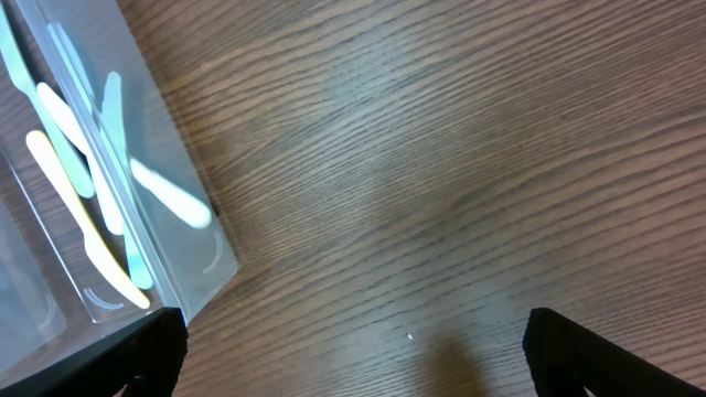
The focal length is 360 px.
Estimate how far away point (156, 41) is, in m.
0.28
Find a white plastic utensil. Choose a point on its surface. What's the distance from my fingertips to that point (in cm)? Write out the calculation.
Where the fingertips would meet: at (349, 328), depth ≈ 9.5 cm
White plastic utensil: at (42, 152), depth ≈ 29.7 cm
Forward = object depth - fingertip depth = 29.7 - 9.5 = 20.2 cm
Right of the fingertips ≈ -25.7 cm
Down from the fingertips ≈ -7.2 cm
Distance = √(forward² + right² + down²) = √(20.2² + (-25.7)² + (-7.2)²) = 33.5 cm
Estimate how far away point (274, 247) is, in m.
0.29
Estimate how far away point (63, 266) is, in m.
0.33
